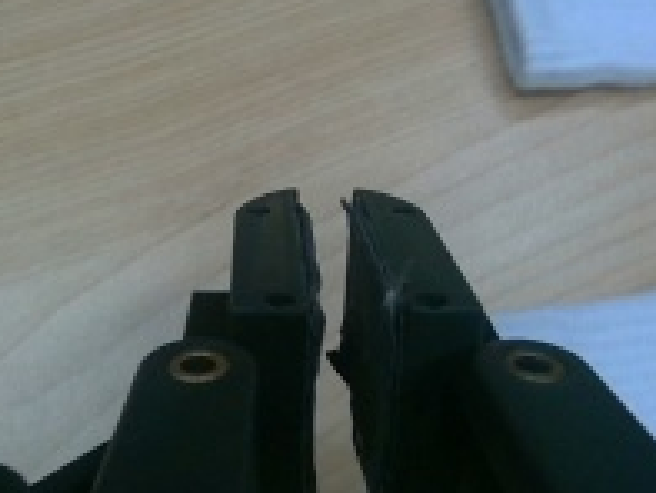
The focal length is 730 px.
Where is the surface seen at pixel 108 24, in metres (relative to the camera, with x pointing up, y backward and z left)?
(0.058, -0.182, 0.057)

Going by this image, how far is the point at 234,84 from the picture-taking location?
0.175 m

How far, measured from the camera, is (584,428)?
0.215 feet

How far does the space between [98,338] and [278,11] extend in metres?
0.098

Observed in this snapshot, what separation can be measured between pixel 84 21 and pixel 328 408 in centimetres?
11.9

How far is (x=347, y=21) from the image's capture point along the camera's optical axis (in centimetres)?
18.7

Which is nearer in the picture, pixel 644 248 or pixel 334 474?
pixel 334 474

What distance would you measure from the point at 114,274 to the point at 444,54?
9.8 cm

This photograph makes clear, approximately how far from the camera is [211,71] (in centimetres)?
17.7

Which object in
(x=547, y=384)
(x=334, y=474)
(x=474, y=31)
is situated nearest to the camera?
(x=547, y=384)

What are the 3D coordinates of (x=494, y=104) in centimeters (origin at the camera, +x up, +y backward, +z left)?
(3.4, -17.7, -3.9)

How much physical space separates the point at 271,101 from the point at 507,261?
0.216 ft

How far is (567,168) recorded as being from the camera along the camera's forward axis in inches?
6.68

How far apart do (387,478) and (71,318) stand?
0.086 m

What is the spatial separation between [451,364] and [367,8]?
13.4 cm

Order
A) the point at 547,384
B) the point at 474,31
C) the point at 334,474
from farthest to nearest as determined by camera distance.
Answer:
the point at 474,31 → the point at 334,474 → the point at 547,384

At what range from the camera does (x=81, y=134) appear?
165 mm

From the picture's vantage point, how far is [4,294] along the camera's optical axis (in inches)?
5.71

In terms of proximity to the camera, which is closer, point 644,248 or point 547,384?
point 547,384

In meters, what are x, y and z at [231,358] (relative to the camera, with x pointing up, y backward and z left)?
(-0.011, -0.073, 0.010)

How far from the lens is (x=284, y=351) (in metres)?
0.078

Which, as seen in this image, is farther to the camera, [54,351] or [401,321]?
[54,351]

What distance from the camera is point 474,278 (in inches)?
6.10
